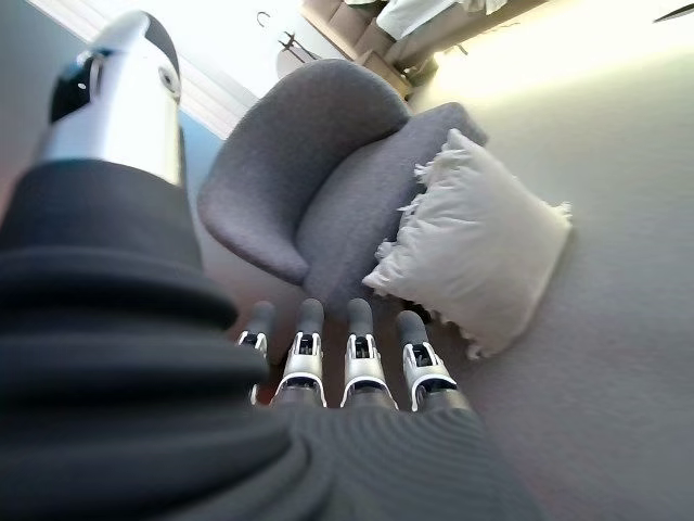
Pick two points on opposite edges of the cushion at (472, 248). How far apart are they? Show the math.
Physical size ≈ 34.6 cm
Endpoints: (431, 310), (518, 180)
Size in pixels = √((518 - 431)² + (310 - 180)²) = 156 px
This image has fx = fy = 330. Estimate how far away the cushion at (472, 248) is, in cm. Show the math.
Distance from the camera = focal length · physical size / size in pixels = 330 · 34.6 / 156 = 73.2 cm
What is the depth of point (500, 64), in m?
1.516
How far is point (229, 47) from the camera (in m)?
2.065
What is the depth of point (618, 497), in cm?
53.1
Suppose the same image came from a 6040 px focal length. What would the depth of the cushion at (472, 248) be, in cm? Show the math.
Distance from the camera = focal length · physical size / size in pixels = 6040 · 34.6 / 156 = 1339.6 cm
